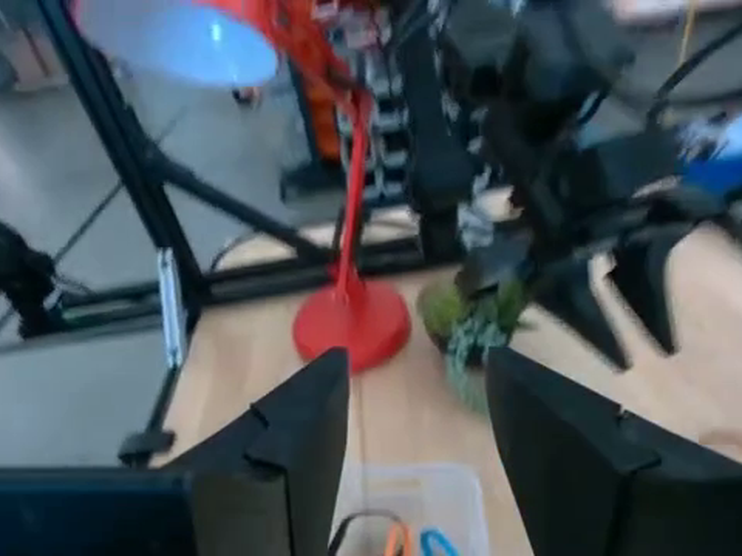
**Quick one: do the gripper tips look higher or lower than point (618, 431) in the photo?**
higher

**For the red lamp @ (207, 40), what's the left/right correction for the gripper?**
left 114 millimeters

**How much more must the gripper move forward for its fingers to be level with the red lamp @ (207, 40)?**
263 millimeters

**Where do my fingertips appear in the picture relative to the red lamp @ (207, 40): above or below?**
below

